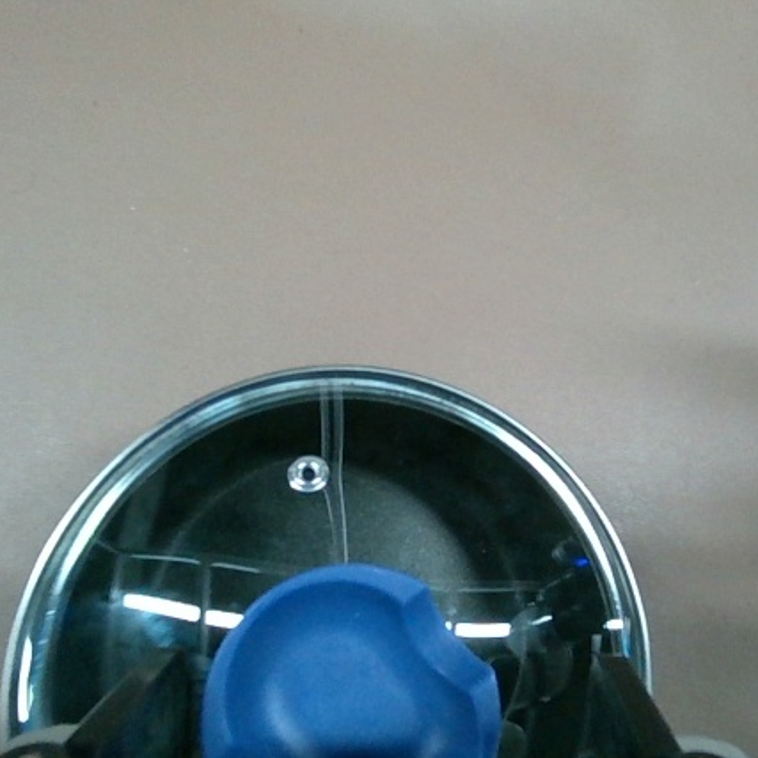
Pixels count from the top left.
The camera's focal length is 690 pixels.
Right now, the blue knob at x=350, y=714 is 0.021 metres from the gripper tips.
